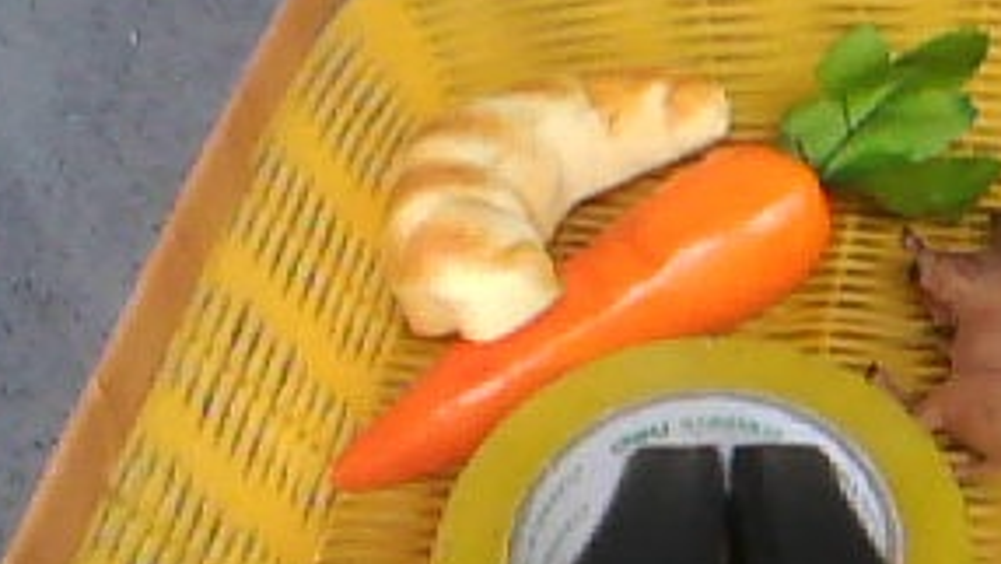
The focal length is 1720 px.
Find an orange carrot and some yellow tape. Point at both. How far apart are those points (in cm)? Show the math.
Orange carrot: at (729, 236), depth ≈ 43.6 cm
Yellow tape: at (530, 499), depth ≈ 36.9 cm
Difference in the image plane ≈ 6.8 cm
Depth difference = 43.6 - 36.9 = 6.7 cm
Total distance = √(difference in the image plane² + depth difference²) = √(6.8² + 6.7²) = 9.5 cm
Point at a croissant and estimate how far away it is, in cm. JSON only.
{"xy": [498, 173], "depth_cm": 43.5}
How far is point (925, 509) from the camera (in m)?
0.36
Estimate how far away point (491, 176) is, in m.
0.43
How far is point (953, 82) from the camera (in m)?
0.47
